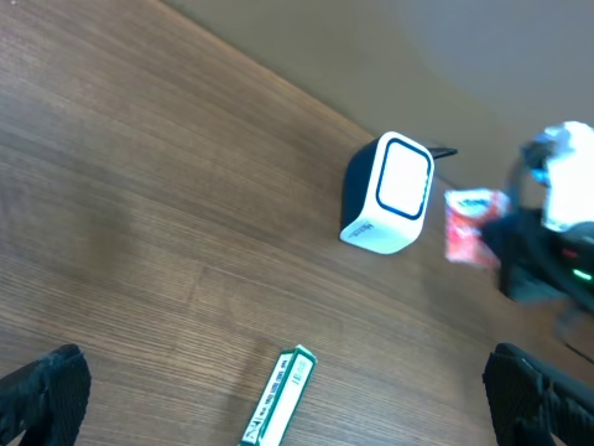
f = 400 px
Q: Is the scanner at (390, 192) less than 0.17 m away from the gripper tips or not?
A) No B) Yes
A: A
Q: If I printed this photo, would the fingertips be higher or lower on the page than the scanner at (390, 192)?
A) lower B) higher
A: A
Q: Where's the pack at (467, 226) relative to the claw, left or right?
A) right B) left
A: A
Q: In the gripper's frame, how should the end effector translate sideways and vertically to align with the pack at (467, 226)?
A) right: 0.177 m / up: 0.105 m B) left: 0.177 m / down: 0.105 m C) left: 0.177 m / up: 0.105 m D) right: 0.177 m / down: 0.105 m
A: D
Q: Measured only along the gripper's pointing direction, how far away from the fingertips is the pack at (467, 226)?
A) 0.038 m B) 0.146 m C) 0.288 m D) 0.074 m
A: C
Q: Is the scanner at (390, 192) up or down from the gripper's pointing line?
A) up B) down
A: B
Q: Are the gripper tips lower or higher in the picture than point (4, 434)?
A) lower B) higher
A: B
